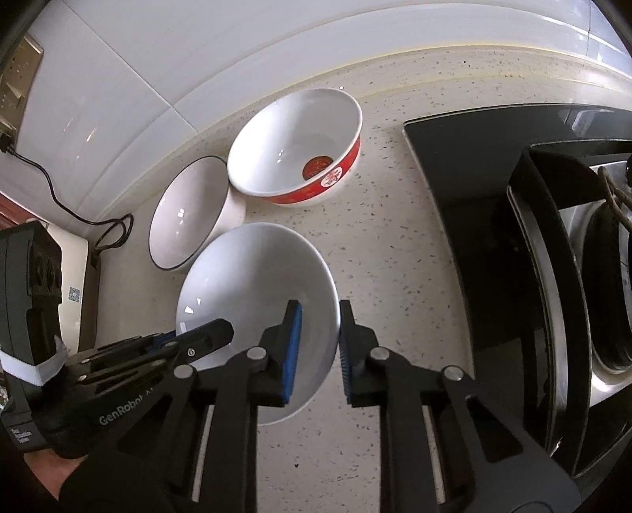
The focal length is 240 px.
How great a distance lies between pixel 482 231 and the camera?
0.16 metres

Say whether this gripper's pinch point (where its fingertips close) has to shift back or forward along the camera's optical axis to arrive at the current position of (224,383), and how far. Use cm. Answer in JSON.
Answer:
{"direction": "back", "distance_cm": 6.6}

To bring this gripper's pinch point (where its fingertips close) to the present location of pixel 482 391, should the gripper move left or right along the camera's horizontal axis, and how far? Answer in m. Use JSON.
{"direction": "right", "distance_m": 0.050}

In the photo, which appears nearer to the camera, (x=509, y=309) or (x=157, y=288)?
(x=509, y=309)

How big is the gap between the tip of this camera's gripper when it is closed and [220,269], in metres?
0.07

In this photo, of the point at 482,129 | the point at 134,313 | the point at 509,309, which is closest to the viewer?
the point at 509,309

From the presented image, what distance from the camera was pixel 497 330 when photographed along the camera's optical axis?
0.424 feet

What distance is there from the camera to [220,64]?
0.20 m

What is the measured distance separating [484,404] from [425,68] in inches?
13.00

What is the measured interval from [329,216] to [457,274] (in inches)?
4.73

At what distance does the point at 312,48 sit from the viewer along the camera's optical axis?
20.4 cm

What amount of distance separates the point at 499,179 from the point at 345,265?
157mm

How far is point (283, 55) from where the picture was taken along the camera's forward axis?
8.19 inches

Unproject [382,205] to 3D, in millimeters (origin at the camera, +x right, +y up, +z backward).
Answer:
(56, 40, -206)

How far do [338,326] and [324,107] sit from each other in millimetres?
194

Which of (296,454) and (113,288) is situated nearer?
(296,454)

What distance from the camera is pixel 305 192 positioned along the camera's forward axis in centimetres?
17.6

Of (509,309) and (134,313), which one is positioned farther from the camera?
(134,313)

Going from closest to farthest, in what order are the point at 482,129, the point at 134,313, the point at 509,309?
the point at 509,309, the point at 482,129, the point at 134,313

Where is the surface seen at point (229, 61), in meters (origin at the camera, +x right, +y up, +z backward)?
(-0.101, 0.213, -0.200)

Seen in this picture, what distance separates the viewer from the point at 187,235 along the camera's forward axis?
9.09 inches

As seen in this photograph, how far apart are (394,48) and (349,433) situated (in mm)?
388

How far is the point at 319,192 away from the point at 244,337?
11.9 cm

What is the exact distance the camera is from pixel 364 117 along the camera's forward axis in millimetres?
243

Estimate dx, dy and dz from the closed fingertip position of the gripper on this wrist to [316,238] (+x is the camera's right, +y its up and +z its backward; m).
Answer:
(-0.003, 0.048, -0.086)

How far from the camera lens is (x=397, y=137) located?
0.22m

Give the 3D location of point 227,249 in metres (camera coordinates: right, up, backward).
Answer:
(-0.058, 0.001, -0.148)
